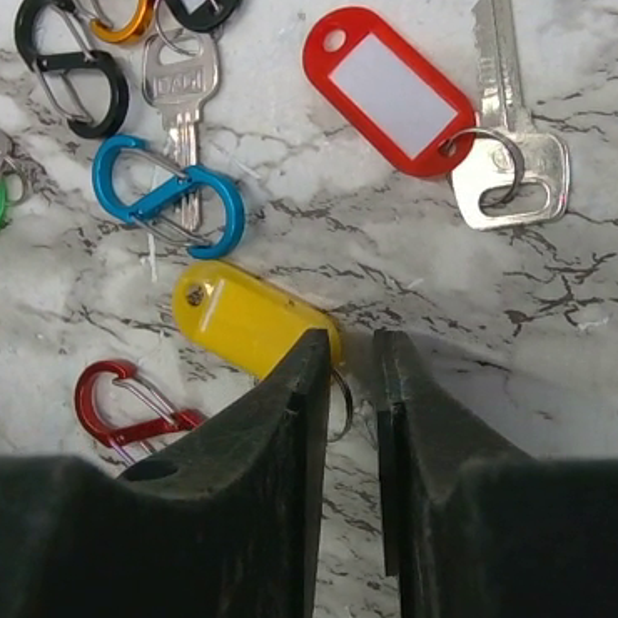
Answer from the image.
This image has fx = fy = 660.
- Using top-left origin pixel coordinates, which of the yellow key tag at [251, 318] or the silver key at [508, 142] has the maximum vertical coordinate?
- the yellow key tag
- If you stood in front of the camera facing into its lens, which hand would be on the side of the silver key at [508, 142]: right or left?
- left
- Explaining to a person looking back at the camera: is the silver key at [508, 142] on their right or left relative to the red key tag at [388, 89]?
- left
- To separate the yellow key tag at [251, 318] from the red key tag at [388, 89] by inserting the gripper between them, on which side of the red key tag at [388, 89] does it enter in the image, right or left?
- left
